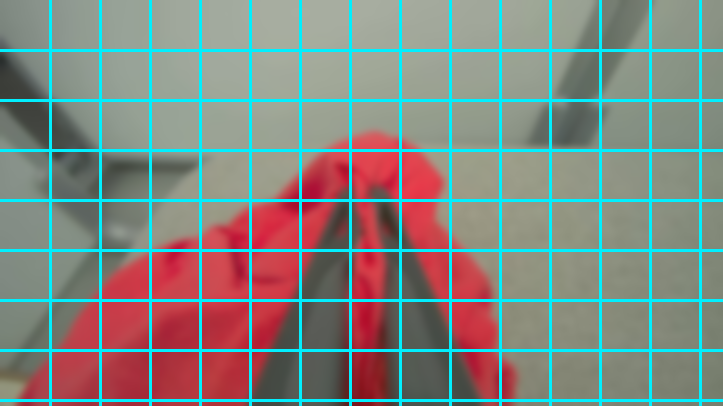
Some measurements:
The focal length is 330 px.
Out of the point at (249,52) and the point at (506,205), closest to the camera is the point at (506,205).
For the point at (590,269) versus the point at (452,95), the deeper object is the point at (452,95).
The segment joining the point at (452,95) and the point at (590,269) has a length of sixteen inches.
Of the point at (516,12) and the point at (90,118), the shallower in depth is the point at (516,12).
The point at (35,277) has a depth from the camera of eighteen inches.
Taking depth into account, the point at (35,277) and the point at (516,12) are thirty-two inches apart.
